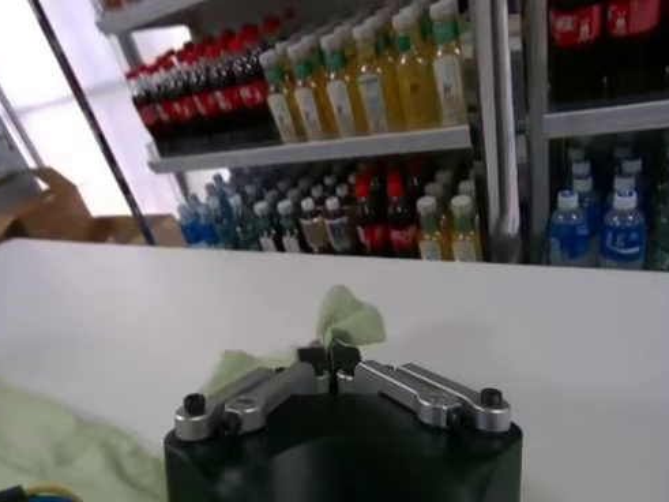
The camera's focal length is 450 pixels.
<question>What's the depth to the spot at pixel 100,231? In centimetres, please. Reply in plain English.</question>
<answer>It's roughly 259.3 centimeters from the lens.</answer>
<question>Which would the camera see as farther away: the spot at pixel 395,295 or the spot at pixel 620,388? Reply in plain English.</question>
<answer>the spot at pixel 395,295</answer>
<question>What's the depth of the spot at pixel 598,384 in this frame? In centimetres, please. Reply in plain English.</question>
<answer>Maybe 22.2 centimeters.</answer>
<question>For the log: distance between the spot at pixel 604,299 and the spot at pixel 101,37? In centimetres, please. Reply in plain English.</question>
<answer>232.4 centimeters or so.</answer>
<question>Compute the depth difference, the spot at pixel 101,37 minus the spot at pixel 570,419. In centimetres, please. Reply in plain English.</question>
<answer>Around 177.9 centimeters deeper.</answer>
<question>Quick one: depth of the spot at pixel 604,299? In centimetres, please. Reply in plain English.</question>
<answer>The depth is 26.7 centimeters.</answer>
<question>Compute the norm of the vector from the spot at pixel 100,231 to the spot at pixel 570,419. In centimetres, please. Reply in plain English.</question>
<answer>It comes to 281.6 centimeters.</answer>
